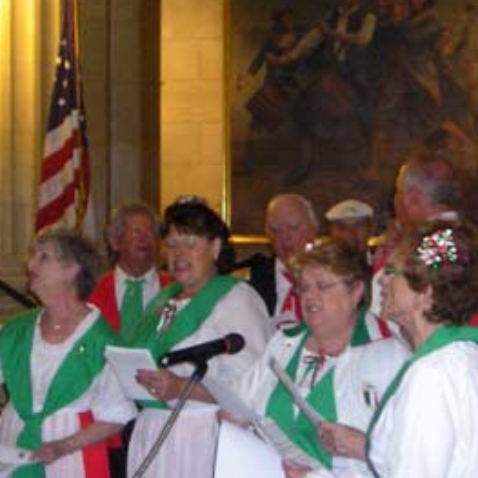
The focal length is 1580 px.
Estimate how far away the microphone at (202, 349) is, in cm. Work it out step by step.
Edge pixels: (160, 365), (245, 342)
Real size parallel to the image plane: about 22.7 cm
Apparent size = sqrt((245 - 160)^2 + (365 - 342)^2) = 88 px
Depth = focal length * real size / apparent size = 1580 * 22.7 / 88 = 407.6 cm
